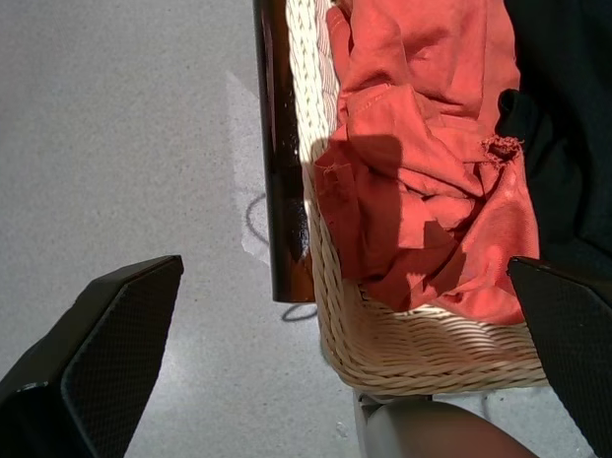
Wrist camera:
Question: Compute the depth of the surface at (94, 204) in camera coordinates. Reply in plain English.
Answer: Roughly 62 cm from the viewpoint.

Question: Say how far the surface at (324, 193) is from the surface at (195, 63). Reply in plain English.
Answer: It's about 48 cm.

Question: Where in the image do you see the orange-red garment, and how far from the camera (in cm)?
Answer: (423, 160), 22 cm

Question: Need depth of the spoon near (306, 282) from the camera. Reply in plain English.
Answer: I don't see any spoon in this image.

